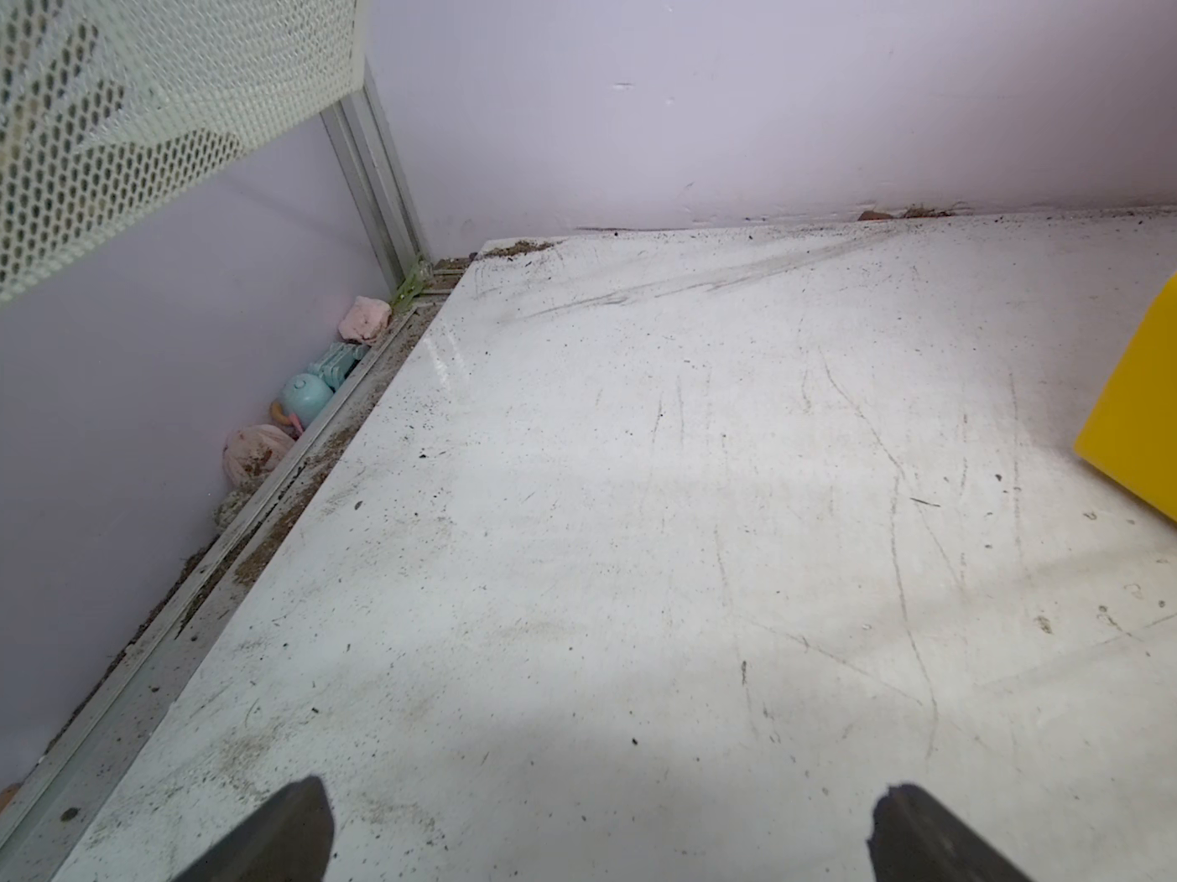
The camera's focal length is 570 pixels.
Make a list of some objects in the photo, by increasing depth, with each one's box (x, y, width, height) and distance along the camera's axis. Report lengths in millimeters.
pink crumpled paper: [222, 424, 72, 63], 336 mm
light blue ball: [279, 373, 54, 54], 357 mm
pink crumpled paper: [338, 296, 53, 49], 417 mm

